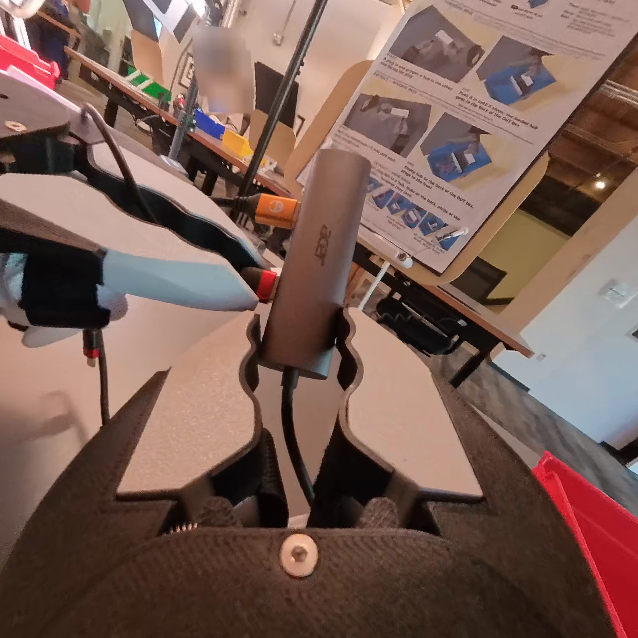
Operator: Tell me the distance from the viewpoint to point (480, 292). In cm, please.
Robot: 228.7
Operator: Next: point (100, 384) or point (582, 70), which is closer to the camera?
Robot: point (100, 384)
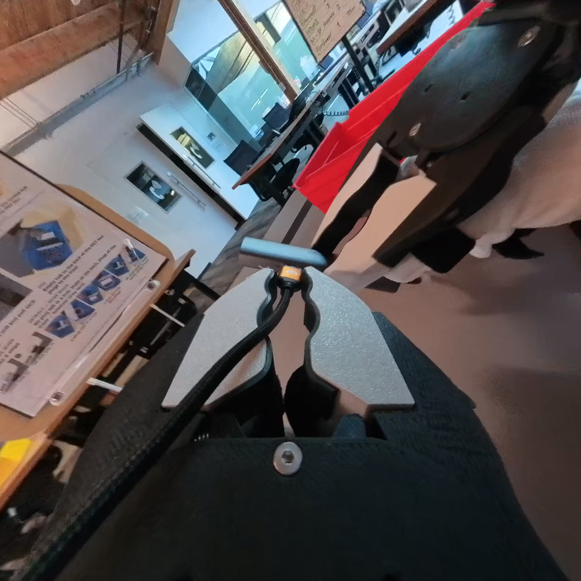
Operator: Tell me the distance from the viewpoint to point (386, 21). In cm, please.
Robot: 413.9
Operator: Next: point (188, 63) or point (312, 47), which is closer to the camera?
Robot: point (312, 47)
